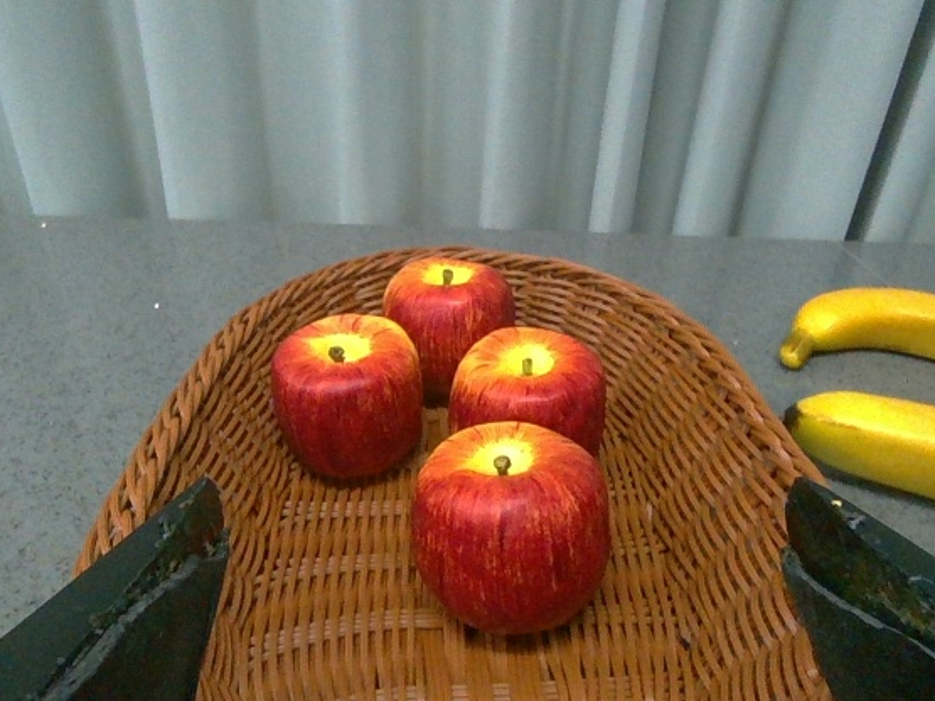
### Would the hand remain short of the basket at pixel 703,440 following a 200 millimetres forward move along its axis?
No

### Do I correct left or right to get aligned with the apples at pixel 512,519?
Right

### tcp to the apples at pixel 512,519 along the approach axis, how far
Approximately 79 millimetres

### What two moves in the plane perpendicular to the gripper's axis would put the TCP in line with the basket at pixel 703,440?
Right by 106 millimetres, then down by 107 millimetres

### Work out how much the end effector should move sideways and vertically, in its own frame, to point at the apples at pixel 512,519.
Right by 17 millimetres, then down by 83 millimetres

